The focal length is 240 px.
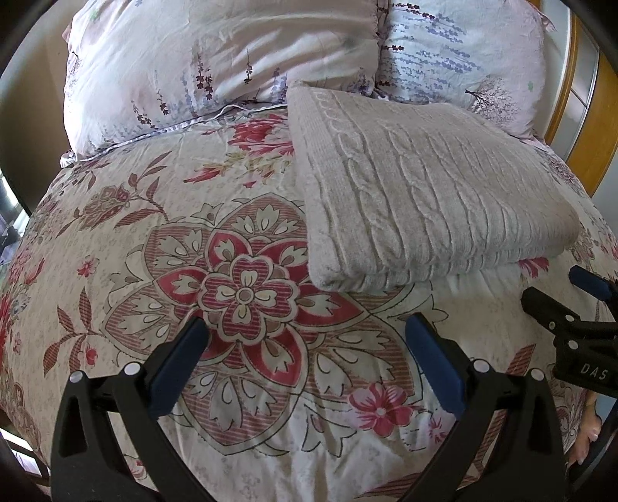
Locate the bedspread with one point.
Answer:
[240,455]

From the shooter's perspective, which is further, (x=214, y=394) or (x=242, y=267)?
(x=242, y=267)

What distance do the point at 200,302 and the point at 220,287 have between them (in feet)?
0.045

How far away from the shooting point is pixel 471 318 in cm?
10.3

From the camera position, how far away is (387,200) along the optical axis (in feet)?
0.340

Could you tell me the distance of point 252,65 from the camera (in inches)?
8.18

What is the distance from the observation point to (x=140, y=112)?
0.690 feet

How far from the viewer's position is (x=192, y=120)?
0.841 feet

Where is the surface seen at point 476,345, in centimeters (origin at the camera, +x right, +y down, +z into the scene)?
(8.9, 4.9, 9.4)

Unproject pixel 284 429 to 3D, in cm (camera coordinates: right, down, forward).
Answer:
(-0.9, 7.4, 7.8)

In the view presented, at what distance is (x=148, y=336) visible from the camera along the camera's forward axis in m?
0.101

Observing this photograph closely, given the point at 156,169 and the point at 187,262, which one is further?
the point at 156,169

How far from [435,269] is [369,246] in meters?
0.043

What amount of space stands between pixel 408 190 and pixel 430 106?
0.533ft

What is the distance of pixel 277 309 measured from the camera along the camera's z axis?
4.39 inches

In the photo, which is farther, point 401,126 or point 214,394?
point 401,126

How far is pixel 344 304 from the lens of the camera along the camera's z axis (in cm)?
11.3

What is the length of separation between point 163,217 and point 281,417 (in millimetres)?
158
